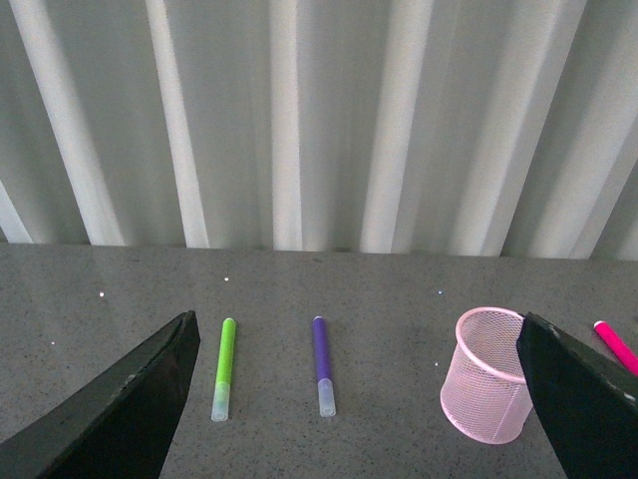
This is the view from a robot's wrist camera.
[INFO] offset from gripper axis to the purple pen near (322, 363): 5 mm left, then 264 mm down
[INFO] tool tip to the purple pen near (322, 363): 356 mm
